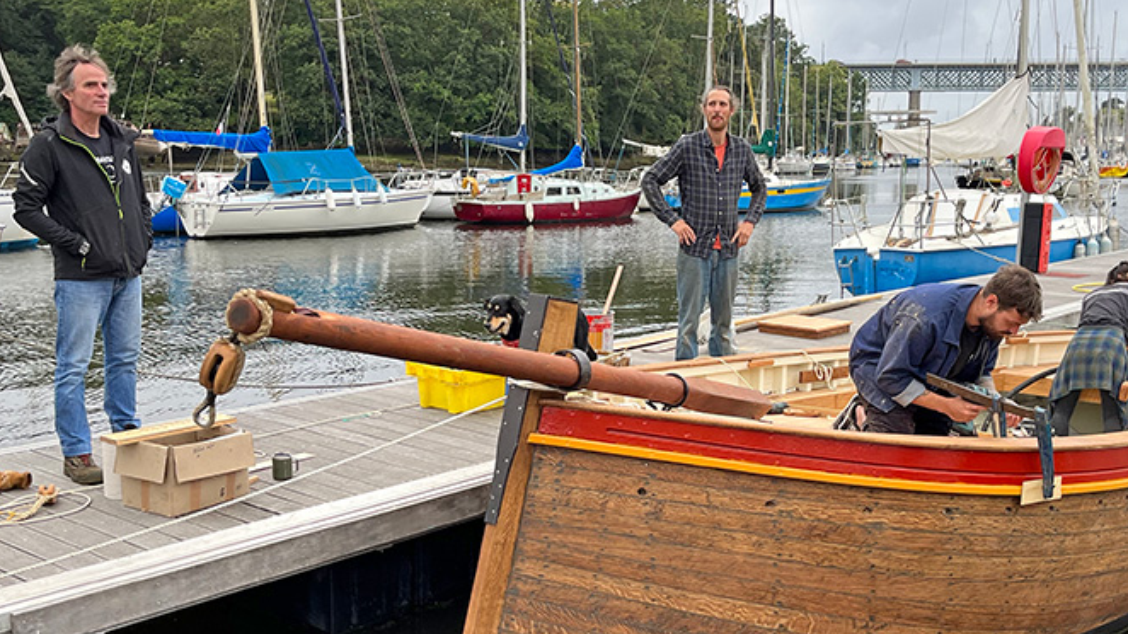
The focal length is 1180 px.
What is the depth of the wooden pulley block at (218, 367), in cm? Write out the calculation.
Opposite edges: (234, 340), (212, 393)
Physical span ~ 15.2 cm
Span in pixels = sqrt((234 - 212)**2 + (393 - 340)**2) = 57 px
Distance = focal length * physical span / span in pixels = 1180 * 15.2 / 57 = 314.7 cm
